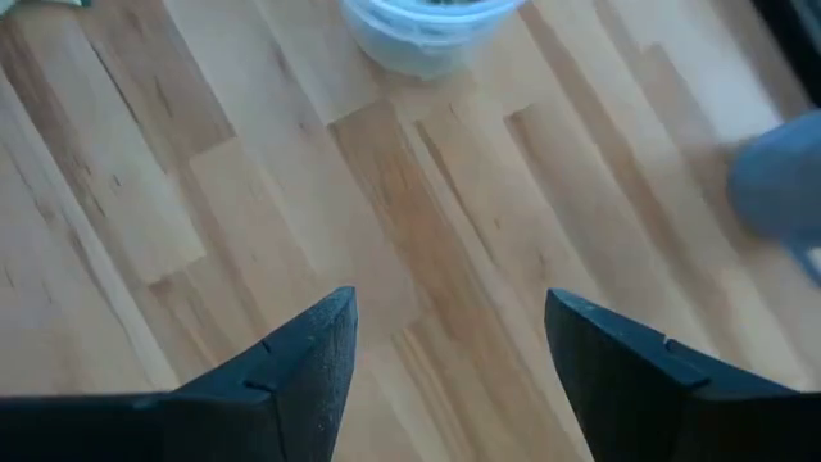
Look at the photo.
The approach-axis offset between the TCP and the purple cup at <783, 193> is 4.6 inches.
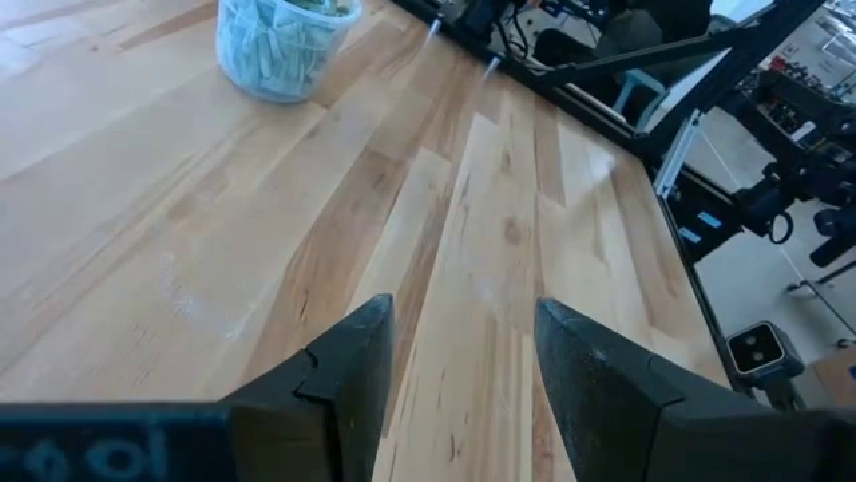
The approach-axis offset between the TCP and the cup at <284, 47> is 9.8 inches.
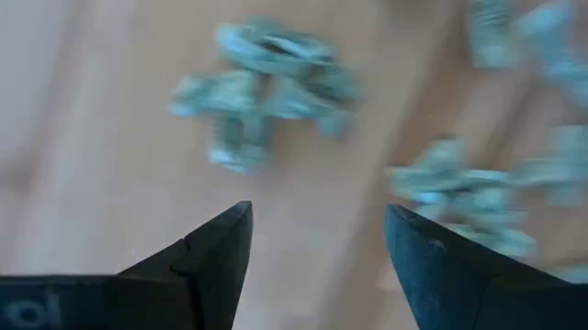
The approach-axis offset between the TCP and the scatter at <241, 139> is 4.0 inches.
